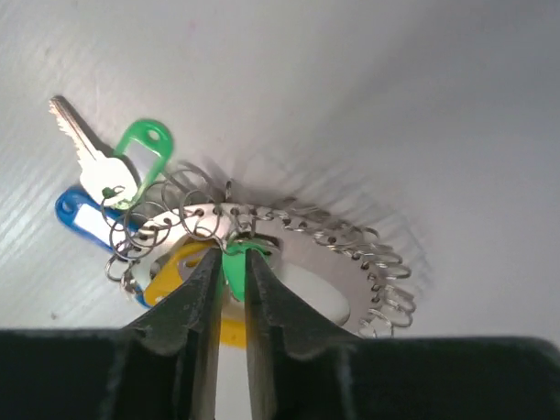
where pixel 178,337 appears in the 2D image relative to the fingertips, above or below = below
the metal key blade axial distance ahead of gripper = 6.0 cm
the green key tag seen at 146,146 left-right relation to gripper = left
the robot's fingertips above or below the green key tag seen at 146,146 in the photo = below
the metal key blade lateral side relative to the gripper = left
